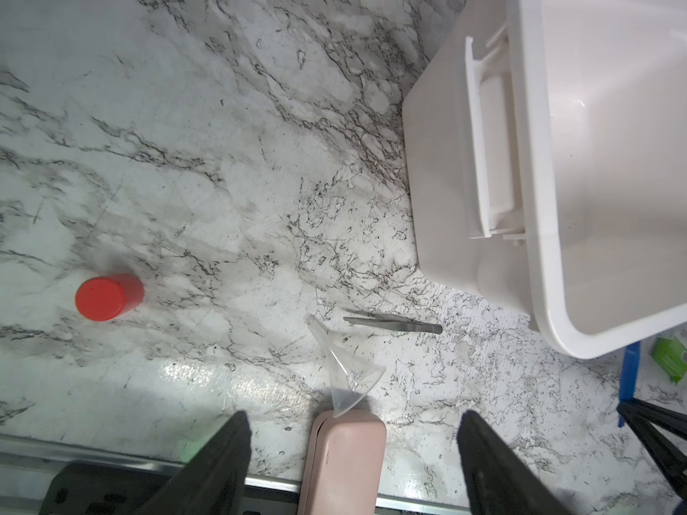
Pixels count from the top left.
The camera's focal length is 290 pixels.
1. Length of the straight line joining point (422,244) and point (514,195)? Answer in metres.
About 0.134 m, straight-line.
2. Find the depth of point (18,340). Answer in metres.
It's about 0.223 m away.
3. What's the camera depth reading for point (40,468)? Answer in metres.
Roughly 0.222 m from the viewpoint.
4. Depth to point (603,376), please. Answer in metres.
0.403 m.
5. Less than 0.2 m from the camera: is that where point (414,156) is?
nope
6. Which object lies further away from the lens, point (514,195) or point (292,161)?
That would be point (292,161).
